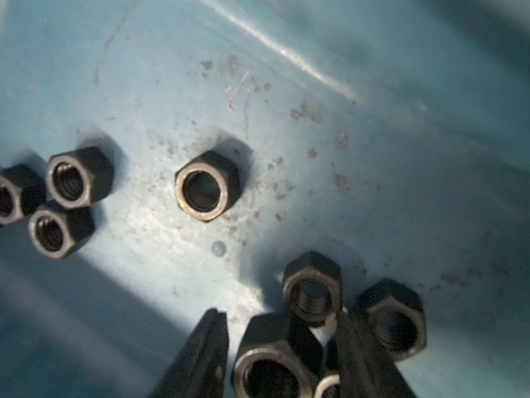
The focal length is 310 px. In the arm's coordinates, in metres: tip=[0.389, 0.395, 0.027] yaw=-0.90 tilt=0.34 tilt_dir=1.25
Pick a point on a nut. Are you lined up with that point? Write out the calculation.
Nut: at (272, 377)
Going straight down, the gripper lands at: (279, 330)
Offset right in the picture ≈ -0.001 m
Offset up in the picture ≈ -0.013 m
Picture right, in the arm's axes = (cos(yaw), sin(yaw)) = (cos(-0.90), sin(-0.90)) = (0.622, -0.783)
Picture up, in the arm's axes = (-sin(yaw), cos(yaw)) = (0.783, 0.622)
Move = offset right · picture right + offset up · picture up = -0.001 · (0.622, -0.783) + (-0.013) · (0.783, 0.622) = (-0.011, -0.007) m
Goal = tip + move = (0.389, 0.395) + (-0.011, -0.007) = (0.378, 0.388) m
Length of the move = √((-0.011)² + (-0.007)²) = 0.013 m
Lined up (within 0.02 m)? 0.013 < 0.02, so yes
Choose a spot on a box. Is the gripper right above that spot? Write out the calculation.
Box: at (314, 40)
Going straight down, the gripper lands at: (279, 330)
Offset right in the picture ≈ 0.009 m
Offset up in the picture ≈ 0.080 m
Picture right, in the arm's axes = (cos(yaw), sin(yaw)) = (cos(-0.90), sin(-0.90)) = (0.622, -0.783)
Picture up, in the arm's axes = (-sin(yaw), cos(yaw)) = (0.783, 0.622)
Move = offset right · picture right + offset up · picture up = 0.009 · (0.622, -0.783) + 0.080 · (0.783, 0.622) = (0.068, 0.043) m
Goal = tip + move = (0.389, 0.395) + (0.068, 0.043) = (0.457, 0.438) m
Length of the move = √(0.068² + 0.043²) = 0.080 m
Lined up (within 0.02 m)? 0.080 ≥ 0.02, so no
